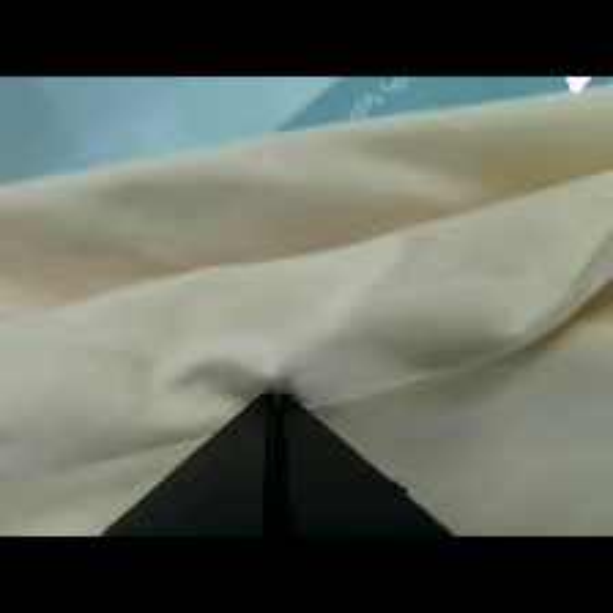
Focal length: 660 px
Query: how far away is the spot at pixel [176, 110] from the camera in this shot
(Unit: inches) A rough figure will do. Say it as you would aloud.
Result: nine inches
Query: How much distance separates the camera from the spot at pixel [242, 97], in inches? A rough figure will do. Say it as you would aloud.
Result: ten inches
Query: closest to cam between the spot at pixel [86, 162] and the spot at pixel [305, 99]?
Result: the spot at pixel [86, 162]
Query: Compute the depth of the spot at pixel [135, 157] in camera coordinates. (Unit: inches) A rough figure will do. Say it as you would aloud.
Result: nine inches
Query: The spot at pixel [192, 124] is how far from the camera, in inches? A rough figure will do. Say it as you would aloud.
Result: nine inches
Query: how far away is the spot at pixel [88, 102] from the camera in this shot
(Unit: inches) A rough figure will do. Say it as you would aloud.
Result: nine inches
